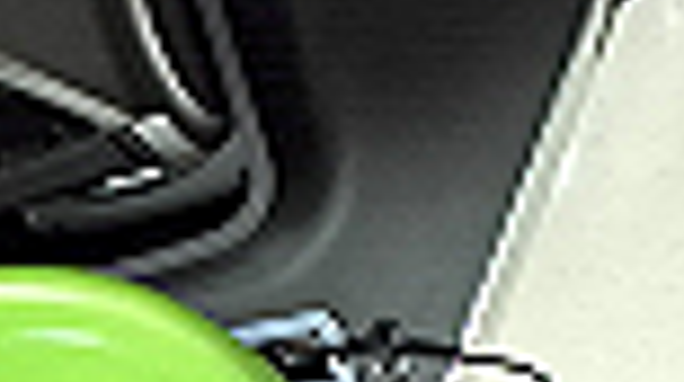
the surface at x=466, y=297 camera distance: 15.3 in.
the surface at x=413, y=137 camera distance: 15.1 in.
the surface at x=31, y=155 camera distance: 12.7 in.
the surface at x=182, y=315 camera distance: 6.0 in.
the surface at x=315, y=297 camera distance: 15.8 in.
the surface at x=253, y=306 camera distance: 16.0 in.
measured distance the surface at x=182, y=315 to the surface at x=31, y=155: 7.9 in.
